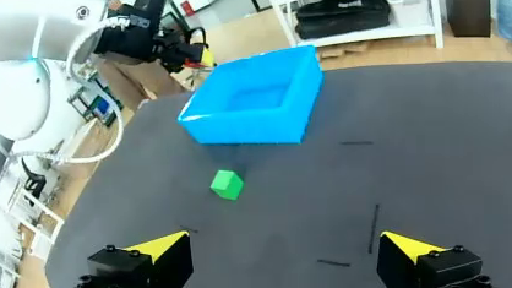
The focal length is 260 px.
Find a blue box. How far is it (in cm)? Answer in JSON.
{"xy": [252, 96], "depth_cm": 51.9}
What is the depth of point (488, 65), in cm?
33.6
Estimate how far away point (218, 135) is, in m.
0.431
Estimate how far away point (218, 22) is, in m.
3.743
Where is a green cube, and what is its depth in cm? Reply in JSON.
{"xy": [228, 183], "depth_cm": 34.8}
